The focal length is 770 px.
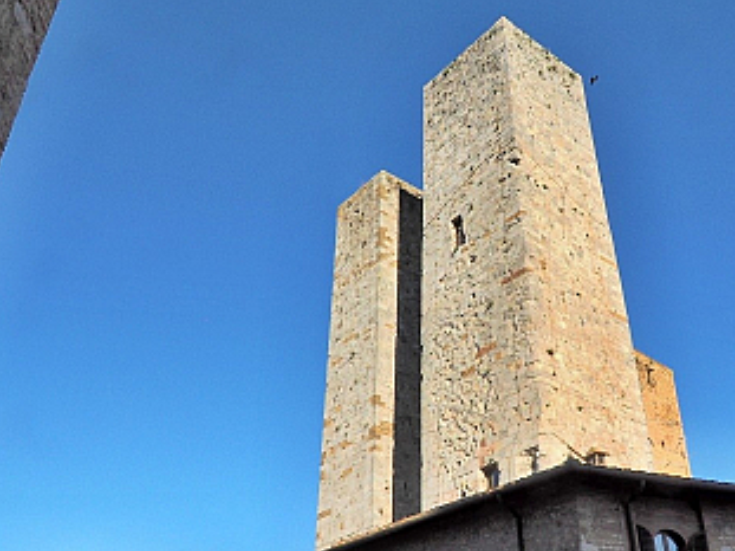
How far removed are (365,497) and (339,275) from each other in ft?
25.8

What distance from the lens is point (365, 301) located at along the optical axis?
23347 millimetres

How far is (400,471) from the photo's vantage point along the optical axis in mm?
20636

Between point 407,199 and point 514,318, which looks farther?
point 407,199

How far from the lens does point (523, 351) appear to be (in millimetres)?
16239

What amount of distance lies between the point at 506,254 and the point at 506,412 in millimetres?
3833

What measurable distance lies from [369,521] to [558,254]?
26.9ft

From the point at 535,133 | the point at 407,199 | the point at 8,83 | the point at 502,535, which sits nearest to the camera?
the point at 8,83

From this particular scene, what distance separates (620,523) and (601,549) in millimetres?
657

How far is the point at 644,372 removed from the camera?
24.9 meters

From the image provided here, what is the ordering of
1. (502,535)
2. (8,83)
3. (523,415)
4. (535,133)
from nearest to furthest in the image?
1. (8,83)
2. (502,535)
3. (523,415)
4. (535,133)

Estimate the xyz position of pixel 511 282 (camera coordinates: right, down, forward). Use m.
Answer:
(3.37, 0.17, 17.36)

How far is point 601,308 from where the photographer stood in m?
18.3

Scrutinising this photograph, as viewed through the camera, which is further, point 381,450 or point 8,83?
point 381,450

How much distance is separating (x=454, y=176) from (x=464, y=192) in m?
0.86

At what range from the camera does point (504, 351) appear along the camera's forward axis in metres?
16.8

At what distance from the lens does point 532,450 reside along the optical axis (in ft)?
49.6

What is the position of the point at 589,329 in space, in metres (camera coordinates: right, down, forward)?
(5.30, 1.29, 17.62)

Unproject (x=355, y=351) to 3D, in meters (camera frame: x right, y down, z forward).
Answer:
(-0.25, 2.25, 22.79)

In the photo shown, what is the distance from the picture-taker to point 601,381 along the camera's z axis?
674 inches

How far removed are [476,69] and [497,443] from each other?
10955mm

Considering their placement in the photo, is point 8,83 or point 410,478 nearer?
point 8,83

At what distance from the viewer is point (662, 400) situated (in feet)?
82.0
